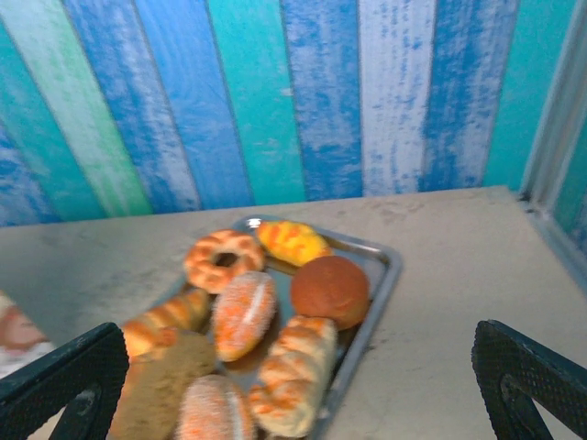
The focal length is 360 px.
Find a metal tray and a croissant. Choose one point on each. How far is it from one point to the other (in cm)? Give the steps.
Metal tray: at (380, 261), depth ≈ 47.2 cm
Croissant: at (294, 243), depth ≈ 47.2 cm
Gap in the image plane ≈ 11.5 cm
Depth gap = 47.2 - 47.2 = 0.0 cm
Straight-line distance = √(gap in the image plane² + depth gap²) = √(11.5² + 0.0²) = 11.5 cm
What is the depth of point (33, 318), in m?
0.478
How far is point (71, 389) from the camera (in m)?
0.074
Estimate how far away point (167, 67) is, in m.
0.505
